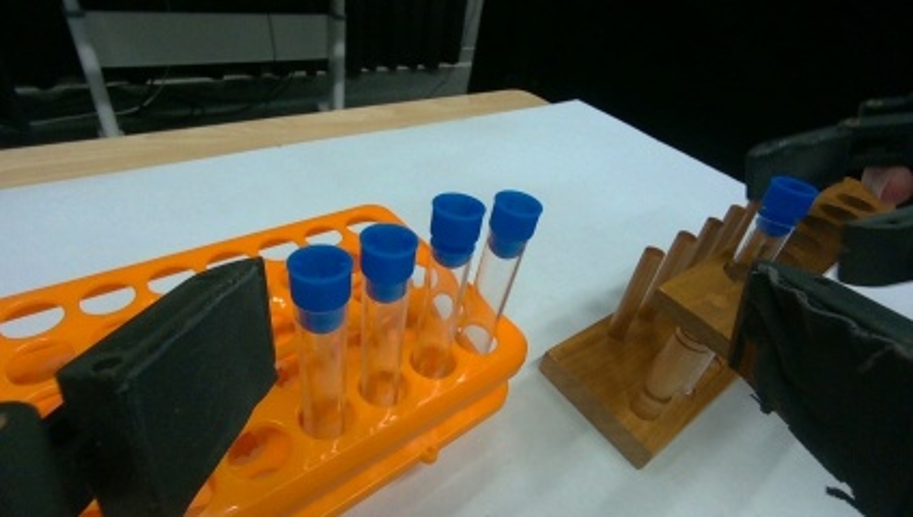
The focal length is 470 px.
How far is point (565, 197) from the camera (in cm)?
40.7
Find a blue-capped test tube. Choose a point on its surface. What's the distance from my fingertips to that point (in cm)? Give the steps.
Where the fingertips would meet: at (496, 290), depth: about 11.4 cm
Blue-capped test tube: at (388, 240), depth: about 13.2 cm
Forward = object depth - fingertip depth = 13.2 - 11.4 = 1.8 cm
Right of the fingertips: about -2.9 cm
Down from the fingertips: about -1.3 cm
Straight-line distance = sqrt(forward^2 + right^2 + down^2) = sqrt(1.8^2 + (-2.9)^2 + (-1.3)^2) = 3.7 cm
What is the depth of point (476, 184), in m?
0.398
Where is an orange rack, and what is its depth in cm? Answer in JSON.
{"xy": [287, 472], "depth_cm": 14.0}
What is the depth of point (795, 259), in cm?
21.6
